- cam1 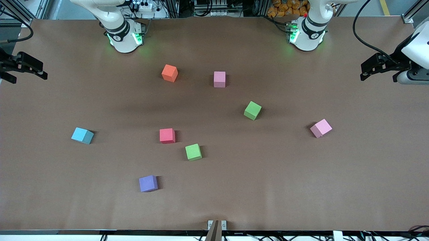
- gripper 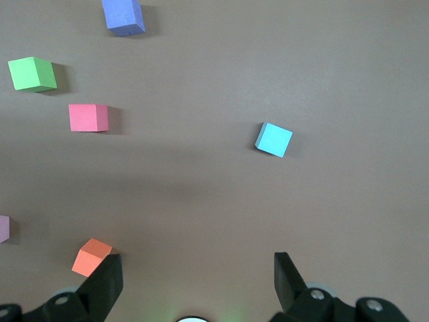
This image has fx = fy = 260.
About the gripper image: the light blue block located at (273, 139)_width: 6.6 cm
